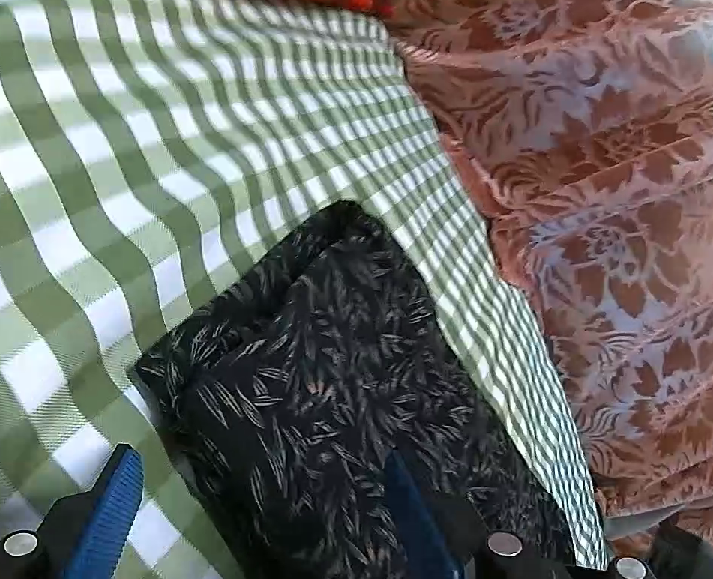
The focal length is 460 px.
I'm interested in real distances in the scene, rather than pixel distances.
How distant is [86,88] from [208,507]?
0.16 metres

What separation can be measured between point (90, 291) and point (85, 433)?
43 millimetres

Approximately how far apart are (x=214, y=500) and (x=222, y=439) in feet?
0.07

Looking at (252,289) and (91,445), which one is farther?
(252,289)

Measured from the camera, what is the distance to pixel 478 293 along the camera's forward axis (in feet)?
1.39

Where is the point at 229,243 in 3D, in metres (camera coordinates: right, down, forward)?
(-0.052, -0.019, 0.184)

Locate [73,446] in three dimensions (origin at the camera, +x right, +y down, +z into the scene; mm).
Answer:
(-76, 42, 104)

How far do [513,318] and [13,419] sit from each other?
18.79 inches

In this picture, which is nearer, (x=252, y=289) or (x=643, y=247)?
(x=252, y=289)

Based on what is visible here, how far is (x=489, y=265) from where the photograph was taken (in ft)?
1.59

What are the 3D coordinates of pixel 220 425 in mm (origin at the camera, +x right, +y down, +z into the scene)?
(-41, 42, 132)

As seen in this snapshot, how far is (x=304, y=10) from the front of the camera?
0.37 m

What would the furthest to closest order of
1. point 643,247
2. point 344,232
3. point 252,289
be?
point 643,247 > point 344,232 > point 252,289

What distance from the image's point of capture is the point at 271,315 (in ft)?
0.58

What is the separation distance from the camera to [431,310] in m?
0.27

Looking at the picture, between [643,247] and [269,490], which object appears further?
[643,247]

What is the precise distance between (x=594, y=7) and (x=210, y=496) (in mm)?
590

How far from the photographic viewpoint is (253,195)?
20.8 centimetres

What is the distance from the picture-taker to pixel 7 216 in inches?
4.16

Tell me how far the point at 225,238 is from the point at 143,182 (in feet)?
0.14

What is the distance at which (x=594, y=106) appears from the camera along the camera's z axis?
0.45m

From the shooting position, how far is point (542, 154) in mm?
519

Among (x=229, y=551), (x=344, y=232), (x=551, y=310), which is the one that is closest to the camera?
(x=229, y=551)
